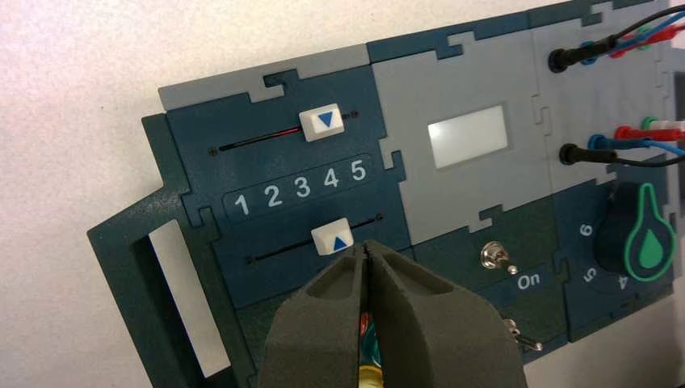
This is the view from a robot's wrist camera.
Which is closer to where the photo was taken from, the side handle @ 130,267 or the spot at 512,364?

spot at 512,364

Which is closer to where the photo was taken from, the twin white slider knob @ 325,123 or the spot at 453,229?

twin white slider knob @ 325,123

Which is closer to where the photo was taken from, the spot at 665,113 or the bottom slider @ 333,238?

bottom slider @ 333,238

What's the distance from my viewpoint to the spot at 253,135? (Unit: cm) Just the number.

16.4

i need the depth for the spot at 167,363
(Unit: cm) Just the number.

16.8

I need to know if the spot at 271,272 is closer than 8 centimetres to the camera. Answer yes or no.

No

